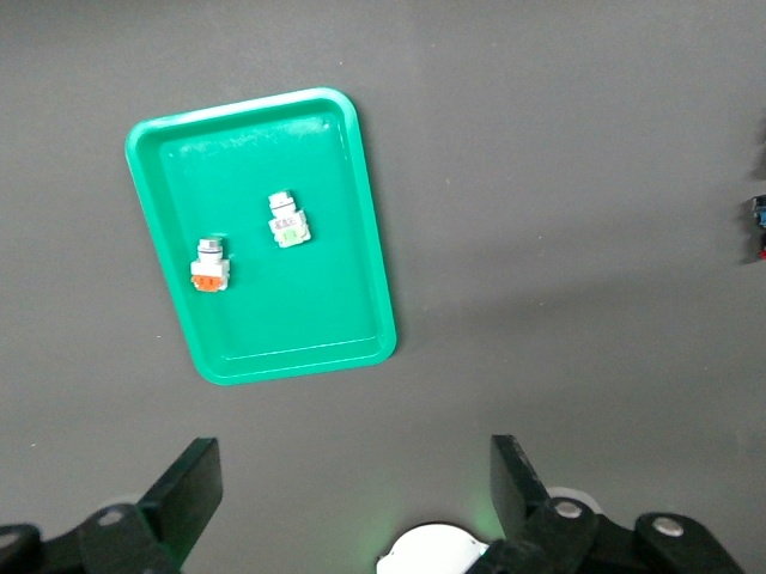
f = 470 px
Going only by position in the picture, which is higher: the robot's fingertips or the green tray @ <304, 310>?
The green tray @ <304, 310>
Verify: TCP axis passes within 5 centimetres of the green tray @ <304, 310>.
No
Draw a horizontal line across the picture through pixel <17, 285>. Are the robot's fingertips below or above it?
Below
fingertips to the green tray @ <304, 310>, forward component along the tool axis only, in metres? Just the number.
0.436
